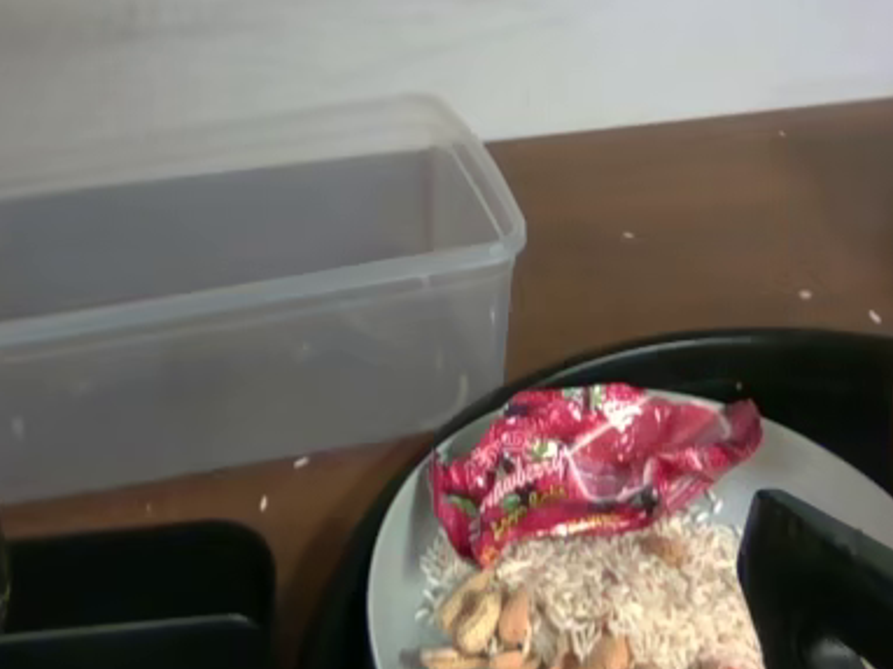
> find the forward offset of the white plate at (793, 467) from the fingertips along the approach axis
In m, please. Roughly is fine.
About 0.15 m along the axis.
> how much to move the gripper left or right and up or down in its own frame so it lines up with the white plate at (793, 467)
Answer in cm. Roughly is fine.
Shift 16 cm to the right and 12 cm down.
